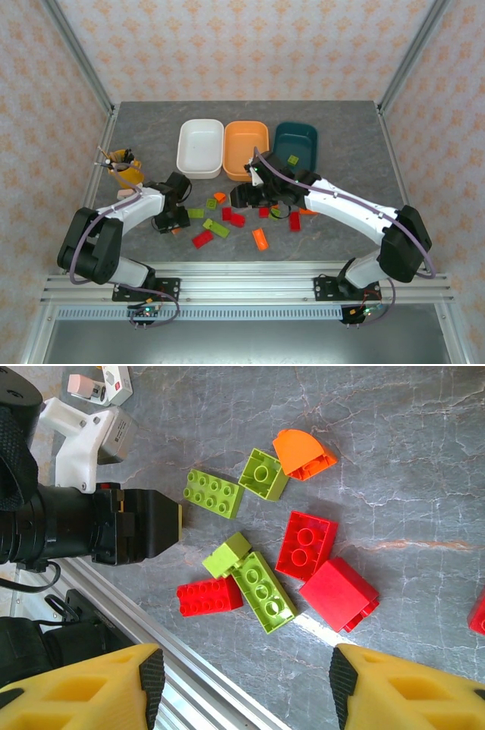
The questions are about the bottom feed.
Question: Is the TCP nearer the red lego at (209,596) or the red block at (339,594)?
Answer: red block

